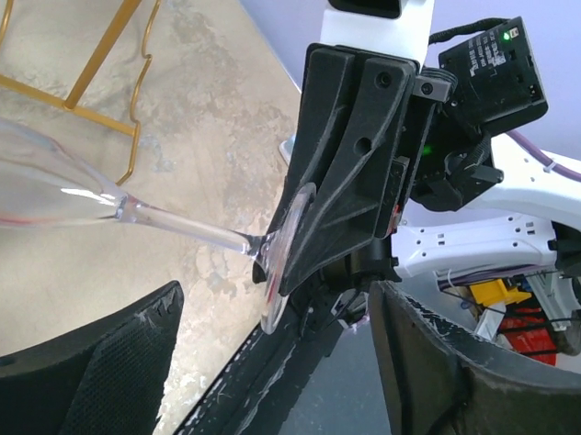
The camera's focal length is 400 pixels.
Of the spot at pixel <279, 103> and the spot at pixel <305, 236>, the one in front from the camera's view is the spot at pixel <305, 236>.
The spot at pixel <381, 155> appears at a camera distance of 0.21 metres.
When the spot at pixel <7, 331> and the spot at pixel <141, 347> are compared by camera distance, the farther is the spot at pixel <7, 331>.
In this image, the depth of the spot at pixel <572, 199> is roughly 0.35 metres.
